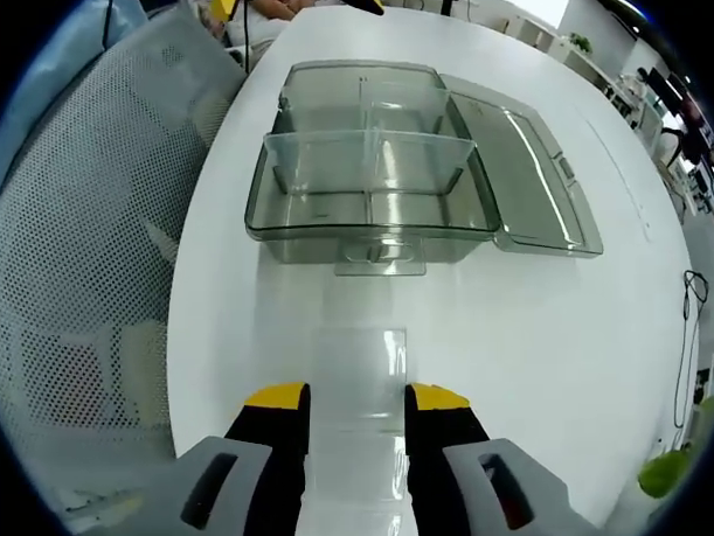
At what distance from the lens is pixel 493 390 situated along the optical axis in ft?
0.39

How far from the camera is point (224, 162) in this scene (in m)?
0.17

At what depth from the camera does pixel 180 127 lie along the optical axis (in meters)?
0.18

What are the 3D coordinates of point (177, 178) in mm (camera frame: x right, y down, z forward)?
(-182, -93, 191)

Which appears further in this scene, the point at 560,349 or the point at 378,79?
the point at 378,79

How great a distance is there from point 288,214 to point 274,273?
1.55 inches

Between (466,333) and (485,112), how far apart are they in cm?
17.8

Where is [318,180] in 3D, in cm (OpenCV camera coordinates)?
(-2.4, -5.5, 14.7)

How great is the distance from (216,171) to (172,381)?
0.523 ft

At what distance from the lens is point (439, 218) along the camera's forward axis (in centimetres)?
15.0

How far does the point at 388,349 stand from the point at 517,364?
8.4cm

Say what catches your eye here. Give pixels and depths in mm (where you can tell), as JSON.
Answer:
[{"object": "box", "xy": [368, 188], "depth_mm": 156}, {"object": "short dividers", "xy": [359, 355], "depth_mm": 125}, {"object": "counter", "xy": [567, 341]}]

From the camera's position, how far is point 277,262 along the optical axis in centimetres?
14.1

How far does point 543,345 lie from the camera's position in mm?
125

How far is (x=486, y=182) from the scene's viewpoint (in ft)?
0.36

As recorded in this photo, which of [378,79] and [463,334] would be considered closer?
[463,334]

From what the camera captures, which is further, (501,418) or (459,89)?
(459,89)

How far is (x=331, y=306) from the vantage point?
0.13m
